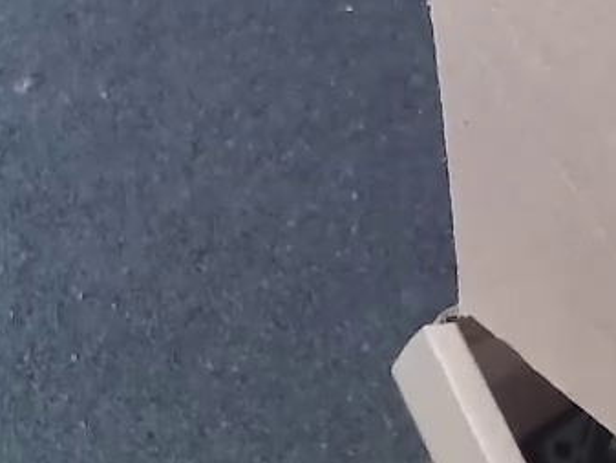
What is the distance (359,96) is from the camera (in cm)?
27.6

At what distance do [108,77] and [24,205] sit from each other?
0.043 m

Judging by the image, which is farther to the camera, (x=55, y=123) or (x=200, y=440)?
(x=55, y=123)

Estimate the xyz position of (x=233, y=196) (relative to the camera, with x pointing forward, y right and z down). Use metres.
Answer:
(0.269, -0.020, -0.009)

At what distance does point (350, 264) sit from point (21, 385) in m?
0.093

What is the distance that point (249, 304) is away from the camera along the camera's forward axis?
0.262m

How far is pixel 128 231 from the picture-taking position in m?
0.267

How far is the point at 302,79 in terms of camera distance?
277mm

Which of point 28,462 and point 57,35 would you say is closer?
point 28,462

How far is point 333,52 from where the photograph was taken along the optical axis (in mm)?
280

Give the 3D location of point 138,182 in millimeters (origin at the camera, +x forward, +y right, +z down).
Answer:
(270, -46, -13)

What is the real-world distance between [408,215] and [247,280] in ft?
0.151

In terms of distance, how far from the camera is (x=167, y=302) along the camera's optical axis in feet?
0.860

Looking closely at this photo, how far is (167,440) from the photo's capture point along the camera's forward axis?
25.4 cm

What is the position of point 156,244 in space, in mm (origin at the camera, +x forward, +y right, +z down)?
(266, -40, 3)

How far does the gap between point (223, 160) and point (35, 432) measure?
0.089m

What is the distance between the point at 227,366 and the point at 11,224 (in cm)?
7.1

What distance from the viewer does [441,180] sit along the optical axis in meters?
0.272

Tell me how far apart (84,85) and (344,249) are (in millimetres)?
86

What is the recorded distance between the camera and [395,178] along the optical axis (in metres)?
0.271

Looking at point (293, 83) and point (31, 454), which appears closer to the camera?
point (31, 454)
